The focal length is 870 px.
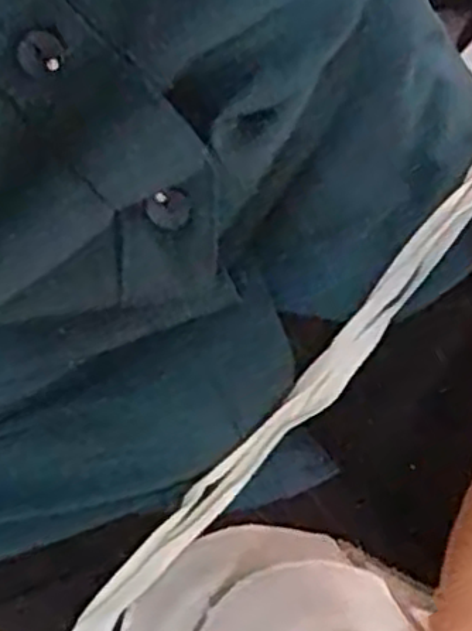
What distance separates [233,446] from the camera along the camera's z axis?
0.34m

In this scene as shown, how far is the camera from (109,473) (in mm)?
336

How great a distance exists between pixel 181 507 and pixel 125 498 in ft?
0.08

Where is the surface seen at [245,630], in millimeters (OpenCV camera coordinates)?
(3, 104, 289)

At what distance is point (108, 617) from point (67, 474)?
0.07m

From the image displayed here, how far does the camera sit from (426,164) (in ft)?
1.25

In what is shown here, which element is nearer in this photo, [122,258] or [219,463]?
[122,258]

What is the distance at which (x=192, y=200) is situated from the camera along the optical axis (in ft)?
0.85

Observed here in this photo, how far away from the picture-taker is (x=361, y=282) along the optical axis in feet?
1.16

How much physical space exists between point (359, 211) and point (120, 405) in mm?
122

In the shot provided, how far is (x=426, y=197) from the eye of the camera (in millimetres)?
378

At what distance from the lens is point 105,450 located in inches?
12.99

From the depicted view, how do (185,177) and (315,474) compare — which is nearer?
(185,177)

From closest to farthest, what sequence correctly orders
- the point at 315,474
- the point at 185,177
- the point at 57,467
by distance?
1. the point at 185,177
2. the point at 57,467
3. the point at 315,474

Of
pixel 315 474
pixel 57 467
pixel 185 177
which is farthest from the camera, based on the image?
pixel 315 474

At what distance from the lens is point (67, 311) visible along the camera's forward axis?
0.27 meters

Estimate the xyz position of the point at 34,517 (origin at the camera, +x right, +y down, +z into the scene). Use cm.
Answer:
(-8.0, 8.0, 34.8)

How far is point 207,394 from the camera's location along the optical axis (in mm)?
326

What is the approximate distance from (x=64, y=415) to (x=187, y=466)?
0.177 ft

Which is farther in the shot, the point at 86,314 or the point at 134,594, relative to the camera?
the point at 134,594

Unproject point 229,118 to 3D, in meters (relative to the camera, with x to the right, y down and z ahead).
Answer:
(-0.002, -0.057, 0.254)

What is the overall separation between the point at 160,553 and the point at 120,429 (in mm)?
61

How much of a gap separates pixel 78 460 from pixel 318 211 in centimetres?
13.2
